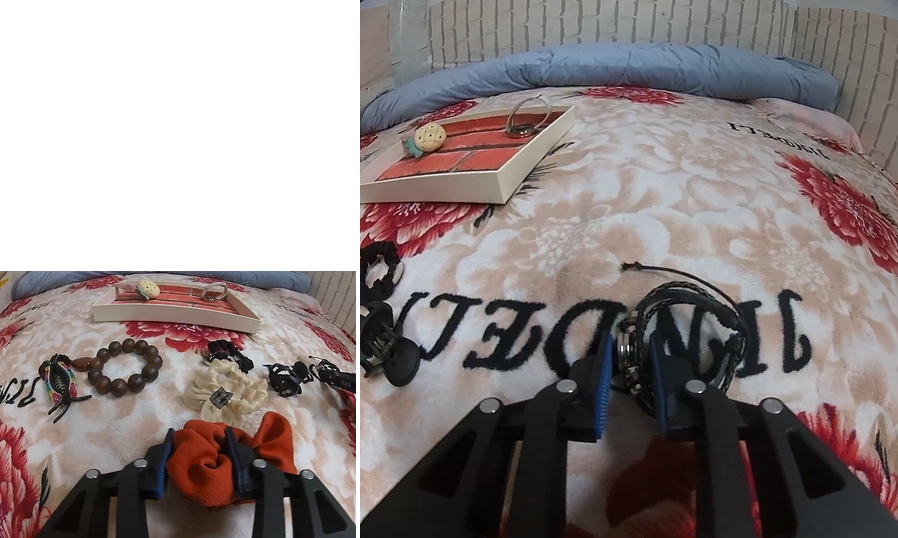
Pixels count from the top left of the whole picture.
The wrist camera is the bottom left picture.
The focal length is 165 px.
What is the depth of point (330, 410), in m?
0.196
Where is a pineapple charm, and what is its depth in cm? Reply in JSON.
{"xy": [148, 290], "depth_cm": 32.0}
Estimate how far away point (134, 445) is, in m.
0.123
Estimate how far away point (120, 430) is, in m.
0.130
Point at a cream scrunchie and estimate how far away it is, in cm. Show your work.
Pixel: (226, 393)
Edges: (195, 378), (254, 411)
Apparent span = sqrt((254 - 195)^2 + (411 - 378)^2) = 68 px
Real span: about 6.8 cm
Distance = focal length * real span / apparent span = 165 * 6.8 / 68 = 16.5 cm
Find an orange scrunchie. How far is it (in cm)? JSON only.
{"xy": [216, 478], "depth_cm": 6.9}
